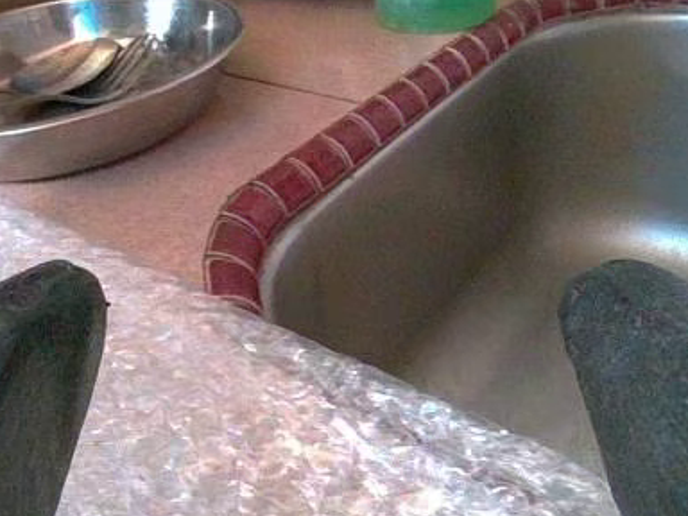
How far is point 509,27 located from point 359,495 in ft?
1.012

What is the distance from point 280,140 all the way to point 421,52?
103 millimetres

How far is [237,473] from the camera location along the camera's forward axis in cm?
12.6

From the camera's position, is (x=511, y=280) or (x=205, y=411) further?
(x=511, y=280)

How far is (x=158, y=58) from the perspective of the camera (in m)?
0.336

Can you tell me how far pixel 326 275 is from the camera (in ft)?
0.906

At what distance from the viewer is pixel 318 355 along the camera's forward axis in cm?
14.9

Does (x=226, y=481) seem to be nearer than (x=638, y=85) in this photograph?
Yes

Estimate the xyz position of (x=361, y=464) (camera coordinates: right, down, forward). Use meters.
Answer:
(0.003, 0.036, 0.125)

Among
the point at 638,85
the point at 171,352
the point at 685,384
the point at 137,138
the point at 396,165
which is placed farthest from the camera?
the point at 638,85

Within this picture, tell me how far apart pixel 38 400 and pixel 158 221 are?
0.167 m

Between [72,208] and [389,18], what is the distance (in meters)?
0.197

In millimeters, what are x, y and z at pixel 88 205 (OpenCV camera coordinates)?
(-90, -19, 247)

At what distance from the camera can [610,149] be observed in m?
0.421

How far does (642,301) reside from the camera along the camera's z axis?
88 millimetres

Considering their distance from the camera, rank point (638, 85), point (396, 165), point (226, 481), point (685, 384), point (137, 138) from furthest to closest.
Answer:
point (638, 85) → point (396, 165) → point (137, 138) → point (226, 481) → point (685, 384)

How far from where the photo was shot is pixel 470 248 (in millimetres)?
384

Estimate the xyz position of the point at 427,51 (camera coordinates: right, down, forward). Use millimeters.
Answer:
(39, -99, 346)

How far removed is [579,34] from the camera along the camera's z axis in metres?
0.391

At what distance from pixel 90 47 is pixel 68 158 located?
4.28 inches

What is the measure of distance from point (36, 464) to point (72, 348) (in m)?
0.016

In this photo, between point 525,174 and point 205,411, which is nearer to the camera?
point 205,411

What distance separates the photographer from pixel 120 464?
0.129m
